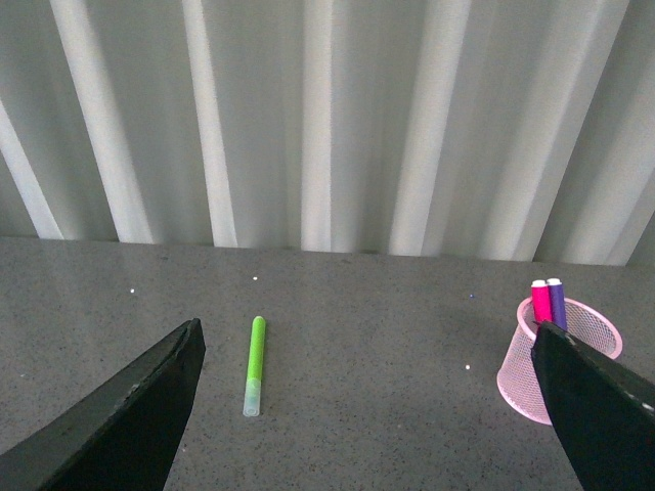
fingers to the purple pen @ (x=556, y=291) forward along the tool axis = 22.6 centimeters
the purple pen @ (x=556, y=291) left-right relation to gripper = right
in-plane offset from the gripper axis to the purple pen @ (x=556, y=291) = right: 20.1 centimeters; down: 14.8 centimeters
